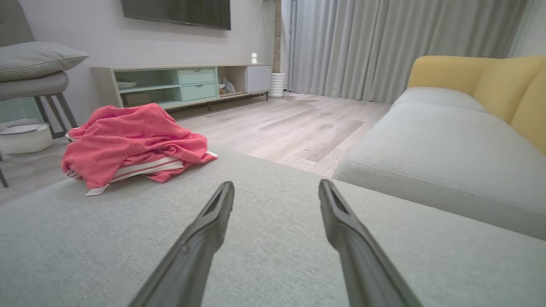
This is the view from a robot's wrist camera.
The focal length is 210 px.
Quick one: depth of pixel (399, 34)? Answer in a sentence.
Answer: The range from the camera to pixel (399, 34) is 2.80 meters.
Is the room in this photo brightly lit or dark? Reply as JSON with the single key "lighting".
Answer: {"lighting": "brightly lit"}
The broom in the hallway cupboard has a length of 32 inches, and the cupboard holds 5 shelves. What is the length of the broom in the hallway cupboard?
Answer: The broom in the hallway cupboard is 32 inches long.
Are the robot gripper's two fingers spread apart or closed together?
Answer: Spread apart
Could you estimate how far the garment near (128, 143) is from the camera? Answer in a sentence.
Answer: Measured from the camera, the garment near (128, 143) is 0.32 meters away.
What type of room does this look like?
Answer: A living room
